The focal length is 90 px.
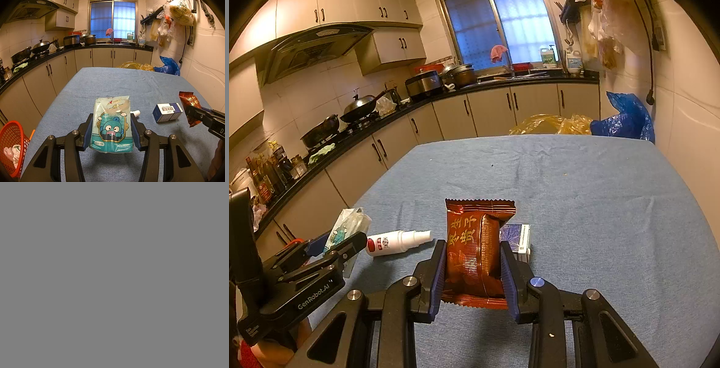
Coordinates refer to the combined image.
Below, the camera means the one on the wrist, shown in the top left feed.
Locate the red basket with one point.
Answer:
[11,146]

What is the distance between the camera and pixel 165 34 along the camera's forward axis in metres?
0.682

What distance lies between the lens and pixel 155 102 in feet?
0.815

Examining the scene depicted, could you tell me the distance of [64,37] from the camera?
1191mm

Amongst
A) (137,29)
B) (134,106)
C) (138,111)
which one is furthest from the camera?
(137,29)

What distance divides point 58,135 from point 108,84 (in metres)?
0.246

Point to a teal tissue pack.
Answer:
(112, 126)

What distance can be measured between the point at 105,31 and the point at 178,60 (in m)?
1.785

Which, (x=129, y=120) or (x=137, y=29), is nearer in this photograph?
(x=129, y=120)

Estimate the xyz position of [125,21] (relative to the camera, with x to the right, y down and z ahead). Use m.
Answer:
(0.331, -1.734, 1.529)

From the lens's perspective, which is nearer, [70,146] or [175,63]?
[70,146]

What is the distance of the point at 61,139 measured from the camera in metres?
0.066

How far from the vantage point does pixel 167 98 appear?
0.266m

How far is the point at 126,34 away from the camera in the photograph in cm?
173.0

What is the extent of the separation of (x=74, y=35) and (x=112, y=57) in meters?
0.843

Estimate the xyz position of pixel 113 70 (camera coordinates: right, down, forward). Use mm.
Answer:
(7, -124, 457)

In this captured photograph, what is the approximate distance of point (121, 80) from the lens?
36.0cm

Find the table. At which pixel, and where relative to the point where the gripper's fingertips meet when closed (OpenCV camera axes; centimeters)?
[112,83], offset (0.3, -7.0, 20.4)

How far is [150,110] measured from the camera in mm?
223

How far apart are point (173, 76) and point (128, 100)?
1.731ft

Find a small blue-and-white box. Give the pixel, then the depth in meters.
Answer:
[168, 114], 0.168 meters
